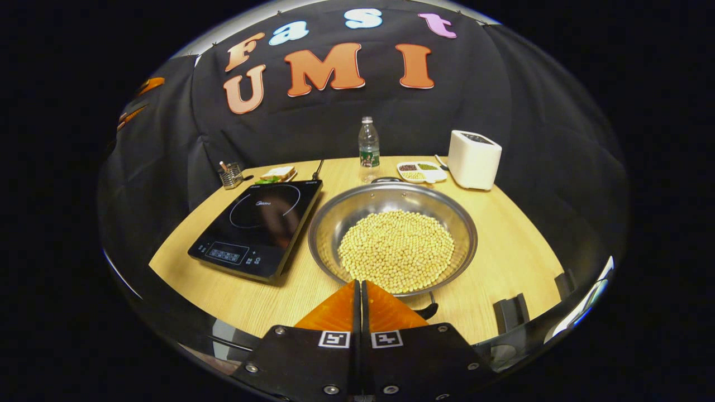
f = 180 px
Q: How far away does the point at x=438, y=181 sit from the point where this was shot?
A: 0.505 m.
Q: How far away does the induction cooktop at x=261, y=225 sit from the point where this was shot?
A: 0.302 m.
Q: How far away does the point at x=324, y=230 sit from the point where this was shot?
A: 0.281 m.
